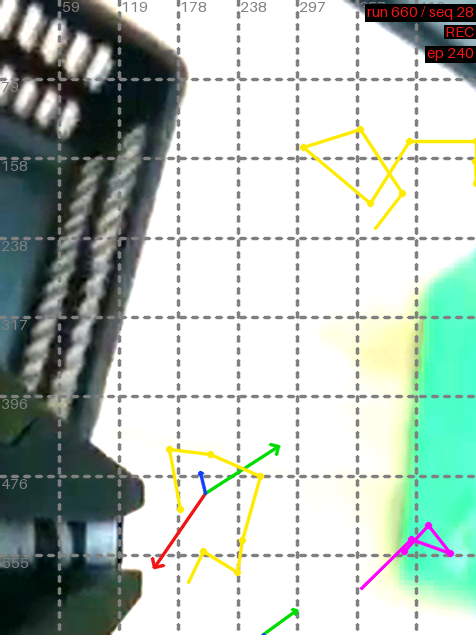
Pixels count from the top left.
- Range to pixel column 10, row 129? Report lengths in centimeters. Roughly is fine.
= 26
